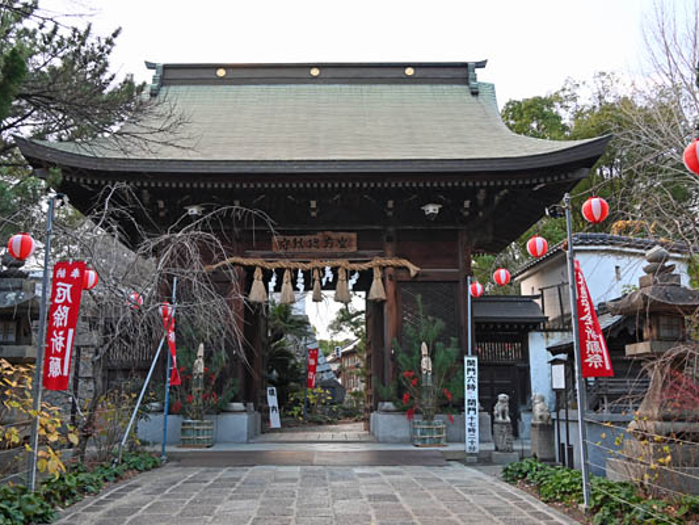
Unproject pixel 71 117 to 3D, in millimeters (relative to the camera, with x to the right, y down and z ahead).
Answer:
(-3164, -1649, 6803)

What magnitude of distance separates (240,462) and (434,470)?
274cm

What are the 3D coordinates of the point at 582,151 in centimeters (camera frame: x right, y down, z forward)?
(384, -183, 1009)

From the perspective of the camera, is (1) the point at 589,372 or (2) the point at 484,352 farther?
(2) the point at 484,352

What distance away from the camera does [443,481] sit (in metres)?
7.28

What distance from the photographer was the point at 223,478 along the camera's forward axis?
7.43m

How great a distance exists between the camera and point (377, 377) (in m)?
11.9

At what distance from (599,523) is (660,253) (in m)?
2.88

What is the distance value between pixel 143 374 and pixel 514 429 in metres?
7.86

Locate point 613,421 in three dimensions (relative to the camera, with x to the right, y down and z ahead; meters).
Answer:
(3.64, 2.20, 8.48)

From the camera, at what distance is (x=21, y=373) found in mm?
6422

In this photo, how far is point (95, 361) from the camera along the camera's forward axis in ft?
24.4

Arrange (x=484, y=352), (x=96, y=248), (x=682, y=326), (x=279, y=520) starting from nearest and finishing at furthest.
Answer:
1. (x=279, y=520)
2. (x=682, y=326)
3. (x=96, y=248)
4. (x=484, y=352)

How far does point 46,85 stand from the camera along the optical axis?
6.37 meters

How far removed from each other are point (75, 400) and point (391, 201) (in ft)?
21.5

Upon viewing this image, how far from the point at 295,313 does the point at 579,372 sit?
15894mm

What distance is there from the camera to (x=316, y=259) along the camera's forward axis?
11550 mm

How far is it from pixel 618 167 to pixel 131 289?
19.6 meters

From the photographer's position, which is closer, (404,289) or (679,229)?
(679,229)

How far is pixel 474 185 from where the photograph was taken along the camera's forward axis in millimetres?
10830

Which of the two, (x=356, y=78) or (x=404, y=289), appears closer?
(x=404, y=289)

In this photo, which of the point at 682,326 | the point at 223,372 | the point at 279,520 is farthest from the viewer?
the point at 223,372

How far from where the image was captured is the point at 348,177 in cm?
1056
